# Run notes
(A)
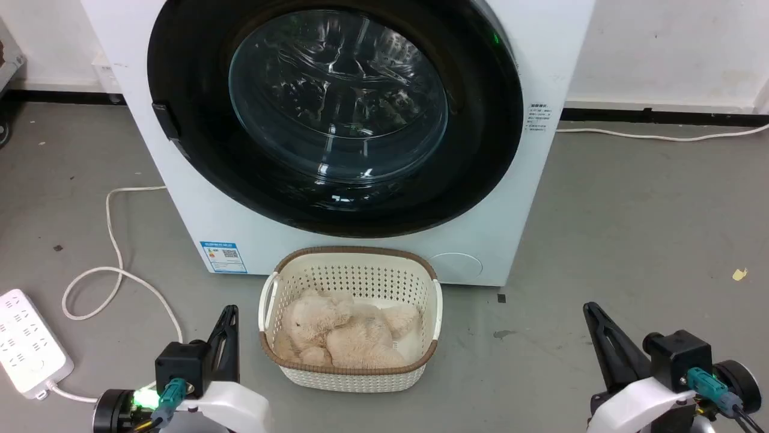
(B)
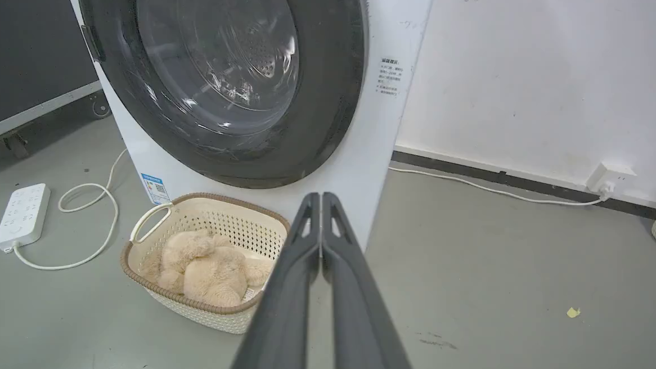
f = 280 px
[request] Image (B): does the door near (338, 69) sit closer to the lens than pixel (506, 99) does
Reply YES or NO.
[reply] YES.
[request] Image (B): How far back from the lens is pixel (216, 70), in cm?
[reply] Approximately 50.6 centimetres.
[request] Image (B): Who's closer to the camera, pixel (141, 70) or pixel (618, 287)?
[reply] Pixel (141, 70).
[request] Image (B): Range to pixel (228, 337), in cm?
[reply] Approximately 54.0 centimetres.
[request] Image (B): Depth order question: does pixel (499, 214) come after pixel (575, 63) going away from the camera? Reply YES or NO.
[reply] YES.
